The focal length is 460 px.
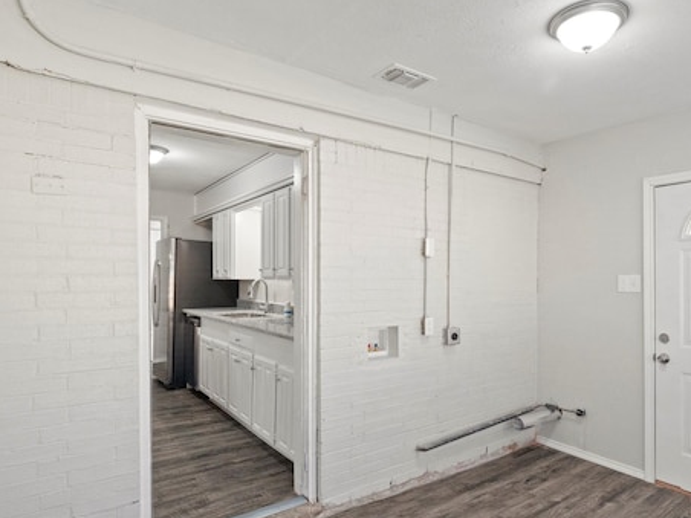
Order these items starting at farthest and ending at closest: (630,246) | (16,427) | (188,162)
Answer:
(188,162) > (630,246) > (16,427)

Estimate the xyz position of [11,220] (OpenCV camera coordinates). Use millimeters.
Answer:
(-1303, -143, 2025)

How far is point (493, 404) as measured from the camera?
3.51 metres

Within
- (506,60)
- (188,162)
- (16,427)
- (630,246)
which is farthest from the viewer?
(188,162)

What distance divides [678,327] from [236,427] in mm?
3746

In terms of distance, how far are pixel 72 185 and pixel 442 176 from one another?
220 centimetres

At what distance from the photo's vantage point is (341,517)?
2687 millimetres

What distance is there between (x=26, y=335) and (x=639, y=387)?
362 centimetres

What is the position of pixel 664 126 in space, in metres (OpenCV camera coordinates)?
(2.22, -0.93, 3.04)

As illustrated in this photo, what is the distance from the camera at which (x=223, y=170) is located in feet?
17.5

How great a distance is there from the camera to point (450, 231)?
3313mm

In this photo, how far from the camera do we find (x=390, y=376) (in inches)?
118

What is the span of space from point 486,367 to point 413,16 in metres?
2.49

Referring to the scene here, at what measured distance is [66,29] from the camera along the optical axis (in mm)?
2143

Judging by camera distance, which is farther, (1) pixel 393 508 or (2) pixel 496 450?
(2) pixel 496 450

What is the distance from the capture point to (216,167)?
518 cm

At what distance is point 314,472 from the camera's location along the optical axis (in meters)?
2.75

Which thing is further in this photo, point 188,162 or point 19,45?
point 188,162

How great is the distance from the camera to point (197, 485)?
10.4 ft

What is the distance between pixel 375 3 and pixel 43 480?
2.44 metres

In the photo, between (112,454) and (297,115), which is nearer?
(112,454)

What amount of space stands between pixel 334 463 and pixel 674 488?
2.32 metres

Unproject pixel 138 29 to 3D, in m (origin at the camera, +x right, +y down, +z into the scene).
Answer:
(-0.92, -1.03, 2.29)
